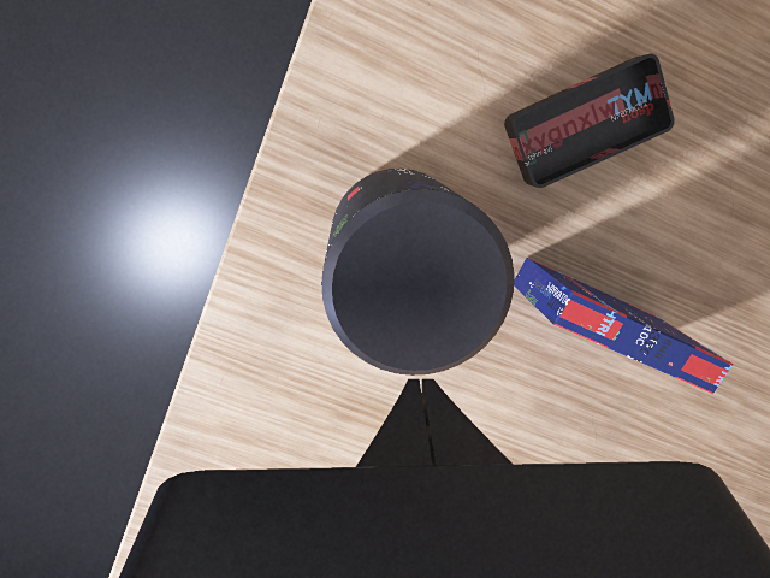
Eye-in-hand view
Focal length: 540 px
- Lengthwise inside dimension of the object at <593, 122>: 7.7 centimeters
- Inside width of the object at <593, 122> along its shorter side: 3.8 centimeters
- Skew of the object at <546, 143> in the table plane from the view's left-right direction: 24°
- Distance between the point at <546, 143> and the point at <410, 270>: 14.4 centimeters
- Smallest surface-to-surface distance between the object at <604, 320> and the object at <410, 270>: 3.8 centimeters
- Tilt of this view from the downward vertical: 17°
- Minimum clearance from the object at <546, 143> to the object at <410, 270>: 4.0 centimeters
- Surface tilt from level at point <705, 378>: 0°
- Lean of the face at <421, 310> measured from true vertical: 90°
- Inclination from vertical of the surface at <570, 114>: 90°
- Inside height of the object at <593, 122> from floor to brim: 1.3 centimeters
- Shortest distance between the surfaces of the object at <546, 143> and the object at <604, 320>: 4.1 centimeters
